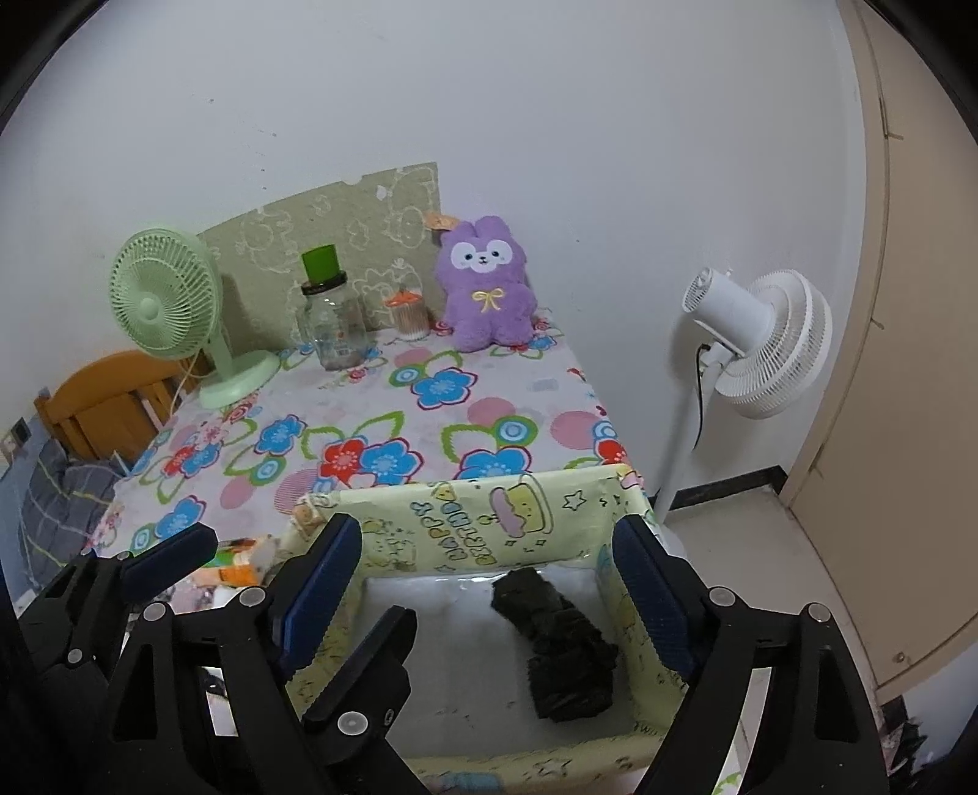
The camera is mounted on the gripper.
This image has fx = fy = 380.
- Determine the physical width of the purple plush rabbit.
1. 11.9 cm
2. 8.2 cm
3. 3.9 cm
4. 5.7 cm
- 1.
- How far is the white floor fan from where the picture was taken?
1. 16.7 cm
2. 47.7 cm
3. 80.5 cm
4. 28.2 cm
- 2.
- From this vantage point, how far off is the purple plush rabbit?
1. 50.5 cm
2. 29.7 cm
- 1.
